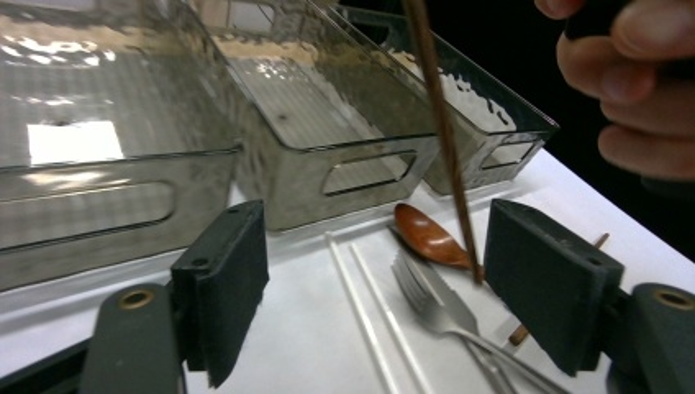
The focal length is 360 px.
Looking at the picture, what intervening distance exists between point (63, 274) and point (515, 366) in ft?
0.883

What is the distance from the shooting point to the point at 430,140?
0.271 metres

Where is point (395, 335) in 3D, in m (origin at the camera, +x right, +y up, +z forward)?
(0.031, -0.087, 0.223)

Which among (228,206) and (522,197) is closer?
(228,206)

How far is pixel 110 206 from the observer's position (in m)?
0.219

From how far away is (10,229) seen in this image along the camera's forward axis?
189 millimetres

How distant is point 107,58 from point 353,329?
32.7cm

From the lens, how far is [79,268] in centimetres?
18.4

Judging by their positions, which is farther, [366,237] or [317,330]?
[366,237]

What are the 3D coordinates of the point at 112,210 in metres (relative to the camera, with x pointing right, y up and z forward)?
(-0.145, -0.008, 0.218)

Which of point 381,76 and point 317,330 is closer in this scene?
point 317,330

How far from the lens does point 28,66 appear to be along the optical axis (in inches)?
11.23

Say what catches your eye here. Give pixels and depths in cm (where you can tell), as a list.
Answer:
- fork (435, 299): 24.7 cm
- held chopstick (443, 130)
- wooden spoon (426, 238): 27.6 cm

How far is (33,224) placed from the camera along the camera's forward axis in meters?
0.195

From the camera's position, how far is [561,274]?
73 millimetres

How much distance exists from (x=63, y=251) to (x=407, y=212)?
0.716ft

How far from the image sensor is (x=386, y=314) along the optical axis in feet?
0.761

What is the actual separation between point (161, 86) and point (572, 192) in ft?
1.589
